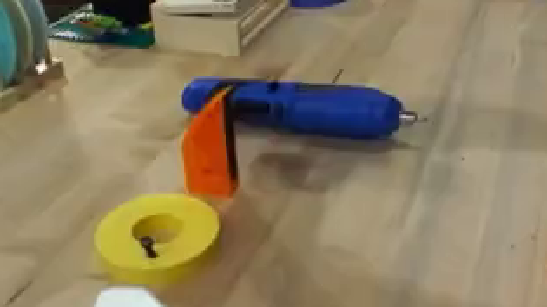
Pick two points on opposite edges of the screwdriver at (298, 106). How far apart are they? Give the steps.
Actual span ≈ 22.5 cm
Opposite edges: (182, 96), (421, 118)
Span in the image = √((421 - 182)² + (118 - 96)²) = 240 px
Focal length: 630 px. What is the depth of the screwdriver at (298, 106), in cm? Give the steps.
Distance = focal length × actual span / span in the image = 630 × 22.5 / 240 = 59.1 cm
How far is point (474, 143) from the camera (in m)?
0.549
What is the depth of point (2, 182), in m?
0.540
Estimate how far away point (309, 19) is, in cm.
82.3
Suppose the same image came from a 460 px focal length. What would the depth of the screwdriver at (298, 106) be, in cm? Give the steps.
Distance = focal length × actual span / span in the image = 460 × 22.5 / 240 = 43.1 cm
